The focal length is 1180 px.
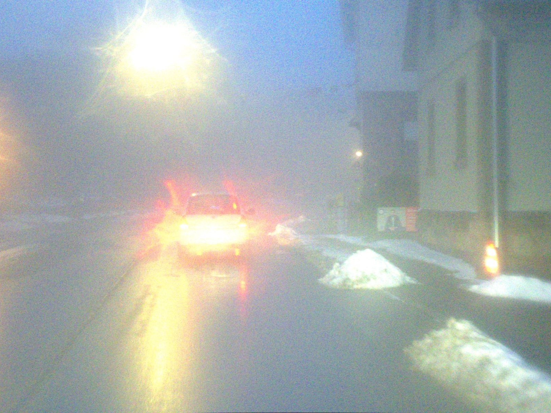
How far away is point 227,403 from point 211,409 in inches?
8.7

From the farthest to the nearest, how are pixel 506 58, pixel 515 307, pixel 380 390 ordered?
pixel 506 58
pixel 515 307
pixel 380 390

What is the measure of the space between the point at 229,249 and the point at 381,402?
16.5 m

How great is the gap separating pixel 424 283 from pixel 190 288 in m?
7.93

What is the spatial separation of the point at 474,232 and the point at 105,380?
12.6m

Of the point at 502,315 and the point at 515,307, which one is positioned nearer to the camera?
the point at 502,315

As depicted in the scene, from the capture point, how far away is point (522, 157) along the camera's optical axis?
63.5 feet

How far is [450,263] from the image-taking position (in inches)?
816

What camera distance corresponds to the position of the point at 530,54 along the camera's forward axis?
19360 millimetres

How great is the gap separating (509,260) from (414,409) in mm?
9772

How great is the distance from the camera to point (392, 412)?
8.03m

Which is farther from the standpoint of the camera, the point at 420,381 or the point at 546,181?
the point at 546,181

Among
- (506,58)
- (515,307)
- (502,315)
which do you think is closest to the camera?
(502,315)

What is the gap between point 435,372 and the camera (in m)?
9.49

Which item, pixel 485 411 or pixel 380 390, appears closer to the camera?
pixel 485 411

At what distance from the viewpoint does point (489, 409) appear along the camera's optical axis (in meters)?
7.79

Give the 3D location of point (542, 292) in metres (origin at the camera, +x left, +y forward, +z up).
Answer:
(-3.85, 16.96, -1.23)

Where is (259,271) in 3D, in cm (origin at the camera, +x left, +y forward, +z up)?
(34, 2499, -137)

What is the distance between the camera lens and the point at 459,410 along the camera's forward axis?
815cm

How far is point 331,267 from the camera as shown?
21179 mm

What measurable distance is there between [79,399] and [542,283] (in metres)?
9.98

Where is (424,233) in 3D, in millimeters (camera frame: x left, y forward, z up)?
(-3589, 28465, -657)

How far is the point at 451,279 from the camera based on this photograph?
19089 mm
